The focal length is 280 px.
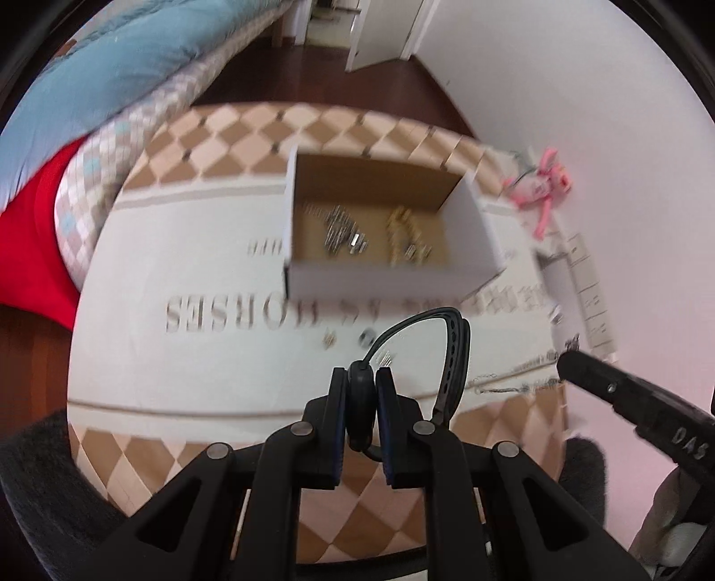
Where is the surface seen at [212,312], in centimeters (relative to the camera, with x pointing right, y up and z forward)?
(-13.1, -0.8, 21.9)

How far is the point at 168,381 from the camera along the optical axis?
18.7cm

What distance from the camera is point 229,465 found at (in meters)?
0.064

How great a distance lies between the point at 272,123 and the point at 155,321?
1.008 feet

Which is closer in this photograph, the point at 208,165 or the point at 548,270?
the point at 208,165

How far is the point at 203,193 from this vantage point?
0.257 meters

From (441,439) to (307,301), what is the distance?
0.611 feet

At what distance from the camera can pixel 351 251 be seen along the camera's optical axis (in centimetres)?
26.9

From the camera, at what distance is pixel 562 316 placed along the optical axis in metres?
0.747

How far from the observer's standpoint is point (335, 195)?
0.906ft

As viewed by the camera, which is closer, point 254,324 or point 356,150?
point 254,324

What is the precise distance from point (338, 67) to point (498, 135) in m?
1.143

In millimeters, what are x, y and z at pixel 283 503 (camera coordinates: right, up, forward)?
(-18, -47, 50)

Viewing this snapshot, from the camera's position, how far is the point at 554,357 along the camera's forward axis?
29.1cm

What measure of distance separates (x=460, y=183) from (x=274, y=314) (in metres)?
0.234

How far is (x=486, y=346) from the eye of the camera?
27.0cm

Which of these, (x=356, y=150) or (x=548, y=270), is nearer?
(x=356, y=150)

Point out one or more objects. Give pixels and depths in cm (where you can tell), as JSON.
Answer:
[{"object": "checked sheet", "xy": [80, 196]}, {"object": "blue quilt", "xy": [111, 58]}, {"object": "dark wood floor", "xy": [322, 72], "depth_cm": 122.6}, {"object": "white door", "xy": [384, 31]}, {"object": "red cover", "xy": [31, 233]}]
